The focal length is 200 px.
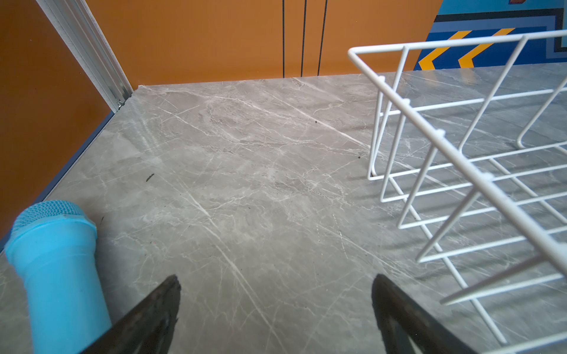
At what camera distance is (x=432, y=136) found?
89 mm

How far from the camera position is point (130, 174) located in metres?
0.240

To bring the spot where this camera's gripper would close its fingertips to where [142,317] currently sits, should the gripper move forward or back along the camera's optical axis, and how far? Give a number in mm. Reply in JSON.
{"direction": "back", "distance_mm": 25}

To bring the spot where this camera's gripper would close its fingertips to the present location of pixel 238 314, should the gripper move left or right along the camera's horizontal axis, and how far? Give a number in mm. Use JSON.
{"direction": "left", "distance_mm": 27}

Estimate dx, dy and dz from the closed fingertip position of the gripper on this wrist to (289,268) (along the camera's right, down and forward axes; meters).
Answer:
(0.012, 0.023, 0.072)

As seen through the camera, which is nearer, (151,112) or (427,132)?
(427,132)

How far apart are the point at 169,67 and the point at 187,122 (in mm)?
170

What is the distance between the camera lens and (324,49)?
1.270ft

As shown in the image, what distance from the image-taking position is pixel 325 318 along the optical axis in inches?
5.65

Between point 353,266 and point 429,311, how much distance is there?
0.184ft

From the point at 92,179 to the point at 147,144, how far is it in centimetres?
7.2

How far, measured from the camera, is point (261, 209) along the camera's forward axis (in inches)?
7.97

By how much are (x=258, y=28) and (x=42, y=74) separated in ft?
1.080

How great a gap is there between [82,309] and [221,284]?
8.6cm

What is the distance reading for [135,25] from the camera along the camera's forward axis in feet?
1.131

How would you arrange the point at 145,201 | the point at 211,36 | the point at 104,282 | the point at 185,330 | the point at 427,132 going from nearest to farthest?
the point at 427,132
the point at 185,330
the point at 104,282
the point at 145,201
the point at 211,36

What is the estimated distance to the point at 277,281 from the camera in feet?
0.525

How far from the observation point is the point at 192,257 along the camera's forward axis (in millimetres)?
174

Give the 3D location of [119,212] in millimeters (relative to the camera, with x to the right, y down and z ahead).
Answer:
(-163, 38, 206)

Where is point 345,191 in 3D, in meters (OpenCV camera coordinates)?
(0.074, 0.018, 0.213)

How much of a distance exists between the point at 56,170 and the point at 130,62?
0.733 feet

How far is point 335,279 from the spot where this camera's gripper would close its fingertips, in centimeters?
8.6

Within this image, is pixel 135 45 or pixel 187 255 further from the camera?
pixel 135 45

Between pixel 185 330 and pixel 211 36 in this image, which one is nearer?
pixel 185 330

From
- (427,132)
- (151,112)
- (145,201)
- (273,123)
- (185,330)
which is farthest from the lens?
(151,112)

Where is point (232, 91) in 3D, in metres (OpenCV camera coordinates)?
(-0.080, -0.141, 0.364)

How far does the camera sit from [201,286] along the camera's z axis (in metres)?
0.160
